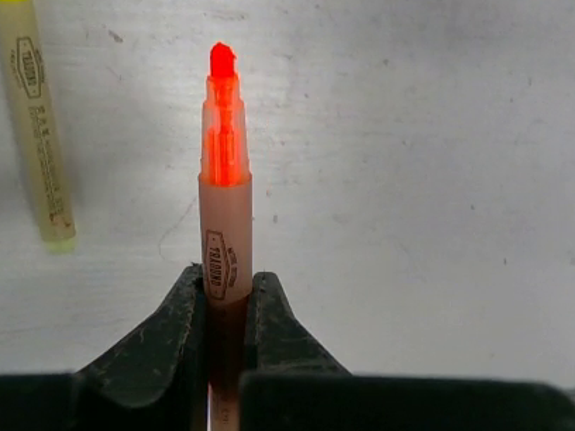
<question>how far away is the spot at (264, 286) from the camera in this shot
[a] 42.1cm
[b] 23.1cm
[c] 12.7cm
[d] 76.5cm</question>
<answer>c</answer>
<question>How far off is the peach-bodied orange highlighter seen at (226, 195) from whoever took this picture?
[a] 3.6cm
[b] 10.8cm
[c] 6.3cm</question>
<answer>b</answer>
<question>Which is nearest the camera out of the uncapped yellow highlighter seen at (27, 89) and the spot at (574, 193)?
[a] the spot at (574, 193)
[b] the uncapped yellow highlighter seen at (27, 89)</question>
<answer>b</answer>
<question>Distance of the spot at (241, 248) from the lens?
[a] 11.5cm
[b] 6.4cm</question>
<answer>a</answer>
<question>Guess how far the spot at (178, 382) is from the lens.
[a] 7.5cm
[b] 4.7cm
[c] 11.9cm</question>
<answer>a</answer>
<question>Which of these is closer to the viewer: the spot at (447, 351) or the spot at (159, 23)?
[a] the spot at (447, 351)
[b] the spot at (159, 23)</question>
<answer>b</answer>
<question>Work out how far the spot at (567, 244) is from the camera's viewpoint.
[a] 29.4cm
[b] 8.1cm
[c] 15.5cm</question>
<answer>a</answer>
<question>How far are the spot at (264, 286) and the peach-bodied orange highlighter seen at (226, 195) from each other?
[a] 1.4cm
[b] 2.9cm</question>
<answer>b</answer>
